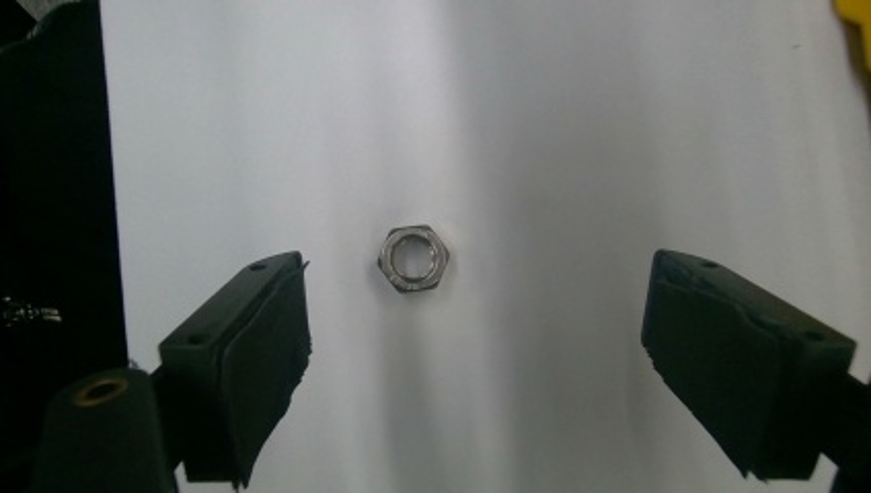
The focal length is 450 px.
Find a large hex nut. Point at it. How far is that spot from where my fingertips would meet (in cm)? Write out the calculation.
Where the fingertips would meet: at (470, 272), depth ≈ 11.2 cm
Large hex nut: at (409, 282), depth ≈ 14.7 cm
Ahead = object depth − fingertip depth = 14.7 − 11.2 = 3.5 cm
Right of the fingertips ≈ -1.7 cm
Down from the fingertips ≈ 0.5 cm
Straight-line distance = √(ahead² + right² + down²) = √(3.5² + (-1.7)² + 0.5²) = 3.9 cm
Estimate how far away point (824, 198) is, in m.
0.164
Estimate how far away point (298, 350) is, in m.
0.091
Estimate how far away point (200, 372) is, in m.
0.062
